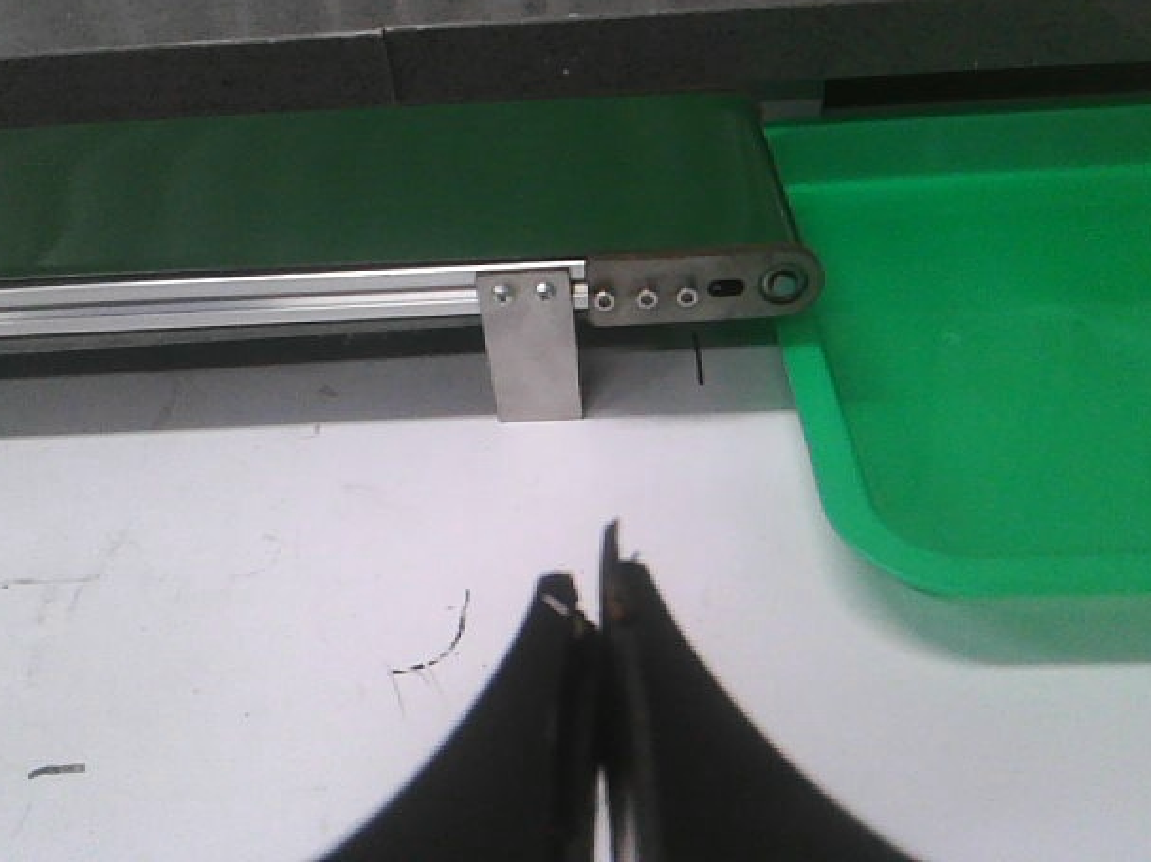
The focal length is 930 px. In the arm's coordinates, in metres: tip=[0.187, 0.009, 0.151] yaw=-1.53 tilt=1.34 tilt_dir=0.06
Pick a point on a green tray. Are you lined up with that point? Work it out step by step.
Green tray: at (1002, 334)
Spot straight below the gripper: below the image
Gap right in the image ≈ 0.162 m
Gap up in the image ≈ 0.255 m
Image right, in the arm's axes = (cos(yaw), sin(yaw)) = (cos(-1.53), sin(-1.53)) = (0.041, -0.999)
Image up, in the arm's axes = (-sin(yaw), cos(yaw)) = (0.999, 0.041)
Move = gap right × image right + gap up × image up = 0.162 × (0.041, -0.999) + 0.255 × (0.999, 0.041) = (0.261, -0.151) m
Target = tip + move = (0.187, 0.009) + (0.261, -0.151) = (0.448, -0.142) m
Length of the move = √(0.261² + (-0.151)²) = 0.302 m
Lined up (within 0.02 m)? 0.302 ≥ 0.02, so no
